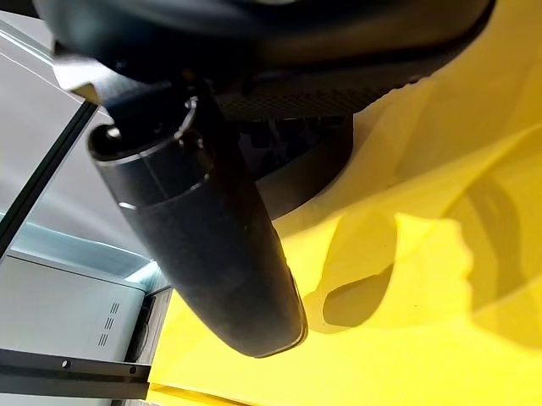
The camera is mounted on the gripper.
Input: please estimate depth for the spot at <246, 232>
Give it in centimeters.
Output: About 7 cm.
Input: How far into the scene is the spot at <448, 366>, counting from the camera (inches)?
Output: About 4 in.
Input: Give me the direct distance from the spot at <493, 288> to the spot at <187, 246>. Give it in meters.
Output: About 0.11 m.
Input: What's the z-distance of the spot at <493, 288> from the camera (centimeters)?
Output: About 9 cm.
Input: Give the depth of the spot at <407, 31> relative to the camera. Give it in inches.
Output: About 2 in.
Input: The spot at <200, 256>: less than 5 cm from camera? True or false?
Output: False.
